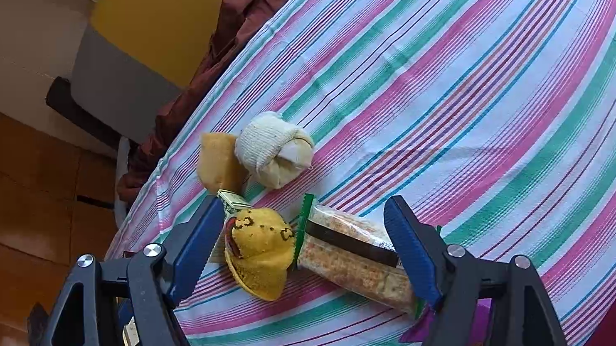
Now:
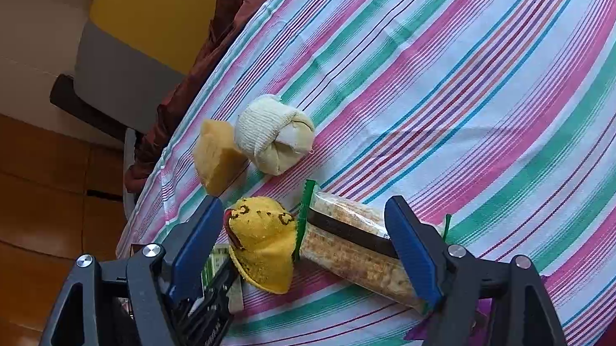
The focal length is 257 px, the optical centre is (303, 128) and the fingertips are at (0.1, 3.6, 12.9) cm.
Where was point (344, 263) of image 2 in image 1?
[341, 272]
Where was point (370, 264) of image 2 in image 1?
[366, 272]
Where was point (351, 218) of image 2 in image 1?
[348, 229]
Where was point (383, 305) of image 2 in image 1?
[377, 312]
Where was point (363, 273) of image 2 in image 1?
[359, 280]
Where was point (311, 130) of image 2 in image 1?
[311, 147]
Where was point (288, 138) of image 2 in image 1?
[290, 154]
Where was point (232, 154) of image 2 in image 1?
[233, 166]
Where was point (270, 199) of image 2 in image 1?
[271, 211]
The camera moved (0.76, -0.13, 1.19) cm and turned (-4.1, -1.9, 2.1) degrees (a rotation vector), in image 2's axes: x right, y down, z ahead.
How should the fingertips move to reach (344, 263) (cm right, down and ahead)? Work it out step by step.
In image 1: (341, 272)
Lens distortion: too large to triangulate
Estimated depth ≈ 14.2 cm
Right of the camera ≈ 2.5 cm
Down from the camera ≈ 8.4 cm
Offset = (right, down, depth) − fingertips = (2.5, 8.4, 14.2) − (0.1, 3.6, 12.9) = (2.4, 4.8, 1.3) cm
Is that point where the fingertips would close? no
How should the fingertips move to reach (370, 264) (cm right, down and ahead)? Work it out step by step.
In image 1: (366, 272)
Lens distortion: too large to triangulate
Estimated depth ≈ 13.0 cm
Right of the camera ≈ 3.9 cm
Down from the camera ≈ 7.9 cm
Offset = (right, down, depth) − fingertips = (3.9, 7.9, 13.0) − (0.1, 3.6, 12.9) = (3.8, 4.3, 0.1) cm
Is that point where the fingertips would close? no
